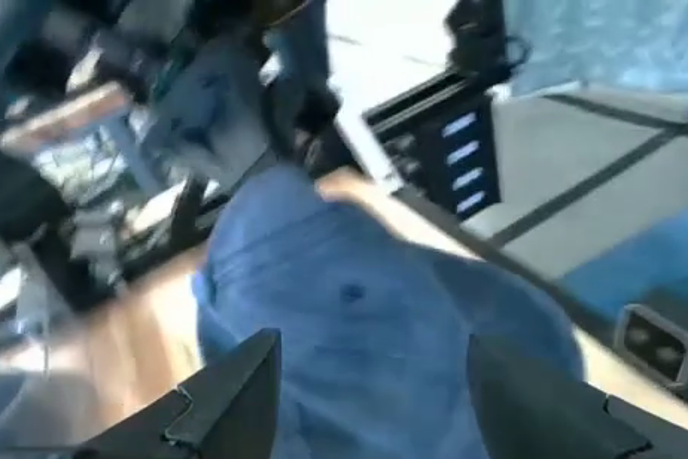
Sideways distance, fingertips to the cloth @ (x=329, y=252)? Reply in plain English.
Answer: To line the gripper up with the cloth @ (x=329, y=252), it needs to move 15 mm to the left.
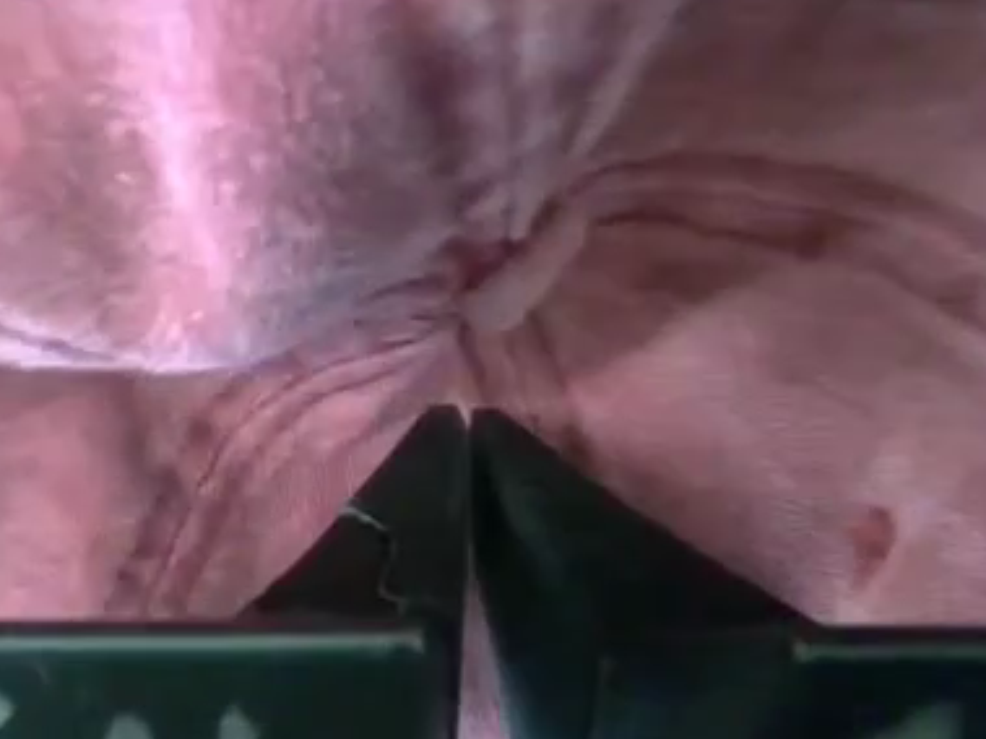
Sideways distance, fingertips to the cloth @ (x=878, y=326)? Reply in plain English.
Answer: To line the gripper up with the cloth @ (x=878, y=326), it needs to move 59 mm to the right.
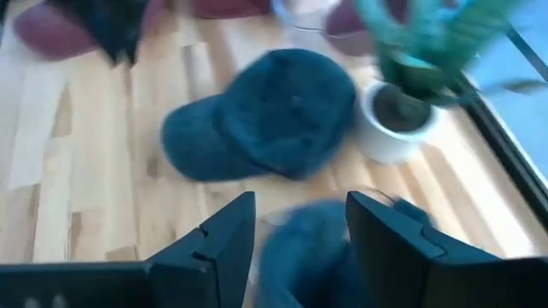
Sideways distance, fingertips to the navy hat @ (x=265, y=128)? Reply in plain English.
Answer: To line the gripper up with the navy hat @ (x=265, y=128), it needs to move 26 mm to the left.
